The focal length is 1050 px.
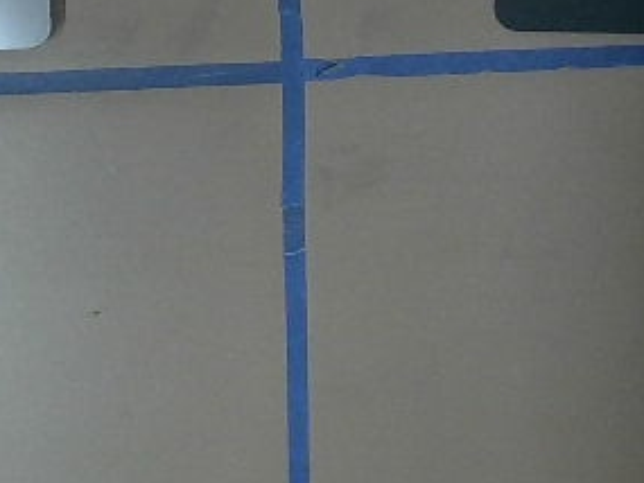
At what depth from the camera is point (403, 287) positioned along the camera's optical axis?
19.92 inches

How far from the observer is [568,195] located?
50.4 centimetres

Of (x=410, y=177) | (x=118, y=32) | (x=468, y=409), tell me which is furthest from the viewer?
(x=468, y=409)

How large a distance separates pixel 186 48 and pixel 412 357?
0.182 m

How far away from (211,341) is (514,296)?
0.472ft

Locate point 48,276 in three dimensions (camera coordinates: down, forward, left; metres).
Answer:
(0.017, 0.480, 0.127)

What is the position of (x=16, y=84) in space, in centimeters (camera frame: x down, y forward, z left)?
(-7.0, 45.4, 13.5)

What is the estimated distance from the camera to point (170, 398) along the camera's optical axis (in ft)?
1.657

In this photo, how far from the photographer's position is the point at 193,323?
0.496 meters

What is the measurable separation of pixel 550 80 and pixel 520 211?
6.2 centimetres

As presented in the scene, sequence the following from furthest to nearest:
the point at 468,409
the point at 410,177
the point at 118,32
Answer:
the point at 468,409, the point at 410,177, the point at 118,32

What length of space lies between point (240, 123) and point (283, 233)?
0.056m

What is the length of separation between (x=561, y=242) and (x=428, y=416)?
10.4cm

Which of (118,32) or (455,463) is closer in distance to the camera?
(118,32)

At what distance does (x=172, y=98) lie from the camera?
465mm

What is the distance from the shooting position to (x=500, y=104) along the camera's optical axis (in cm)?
48.8

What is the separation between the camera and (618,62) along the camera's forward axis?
0.490m

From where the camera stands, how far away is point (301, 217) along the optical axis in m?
0.489

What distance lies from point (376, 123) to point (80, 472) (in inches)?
8.67

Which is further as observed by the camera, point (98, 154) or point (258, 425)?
point (258, 425)

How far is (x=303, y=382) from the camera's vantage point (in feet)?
1.679

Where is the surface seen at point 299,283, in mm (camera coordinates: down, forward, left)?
(19, 498, 11)
